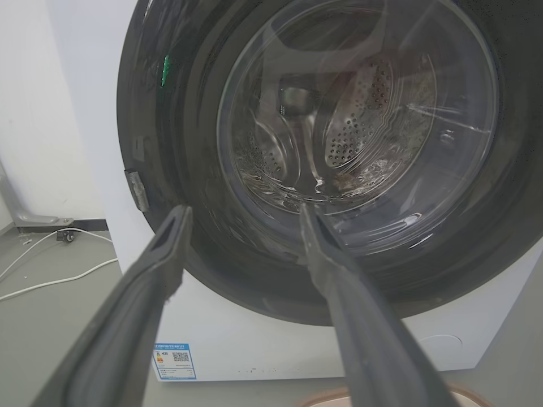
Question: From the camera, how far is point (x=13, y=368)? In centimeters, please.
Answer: That's 55.2 cm.

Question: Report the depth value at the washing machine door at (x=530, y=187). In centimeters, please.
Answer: 31.5 cm from the camera.

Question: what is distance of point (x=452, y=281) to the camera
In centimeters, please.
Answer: Around 36.5 cm.

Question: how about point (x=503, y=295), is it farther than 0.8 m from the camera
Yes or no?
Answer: no

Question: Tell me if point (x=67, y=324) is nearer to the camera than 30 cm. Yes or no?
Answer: no

